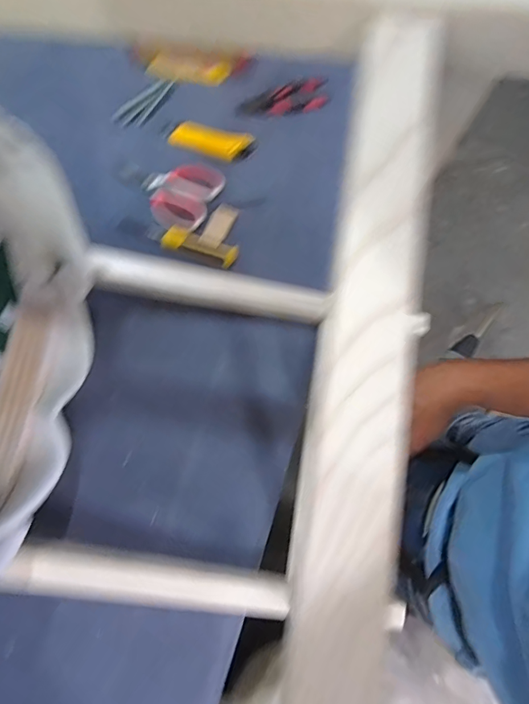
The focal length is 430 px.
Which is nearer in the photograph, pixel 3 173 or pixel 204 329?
pixel 3 173

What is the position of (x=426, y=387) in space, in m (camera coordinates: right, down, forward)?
(0.150, 0.033, 0.401)

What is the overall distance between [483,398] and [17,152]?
0.513 metres

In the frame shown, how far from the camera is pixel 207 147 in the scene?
736 mm

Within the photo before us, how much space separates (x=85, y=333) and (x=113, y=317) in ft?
0.161

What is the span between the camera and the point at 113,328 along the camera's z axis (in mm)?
625

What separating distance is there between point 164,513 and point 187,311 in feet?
0.940

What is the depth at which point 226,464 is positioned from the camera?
0.635 meters

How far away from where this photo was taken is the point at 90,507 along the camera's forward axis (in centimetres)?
57.6

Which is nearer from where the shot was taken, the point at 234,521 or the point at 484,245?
the point at 234,521

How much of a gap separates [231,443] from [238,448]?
12 mm

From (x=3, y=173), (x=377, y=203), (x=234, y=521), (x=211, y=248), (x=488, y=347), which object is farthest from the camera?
(x=488, y=347)

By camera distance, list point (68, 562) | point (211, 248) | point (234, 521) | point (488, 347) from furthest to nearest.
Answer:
point (488, 347)
point (211, 248)
point (234, 521)
point (68, 562)

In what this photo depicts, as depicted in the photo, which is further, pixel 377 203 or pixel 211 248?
pixel 211 248

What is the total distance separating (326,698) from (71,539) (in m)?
0.506

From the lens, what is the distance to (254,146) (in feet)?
2.362

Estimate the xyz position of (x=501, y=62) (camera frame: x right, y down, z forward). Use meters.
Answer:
(0.117, -0.143, 0.209)

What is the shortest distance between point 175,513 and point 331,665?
495mm

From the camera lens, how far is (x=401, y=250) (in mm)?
173

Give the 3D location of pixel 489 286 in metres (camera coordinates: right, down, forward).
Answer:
(0.737, -0.216, 1.410)

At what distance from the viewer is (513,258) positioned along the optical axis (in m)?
1.427

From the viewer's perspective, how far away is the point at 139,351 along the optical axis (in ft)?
2.068

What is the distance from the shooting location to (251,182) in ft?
2.360
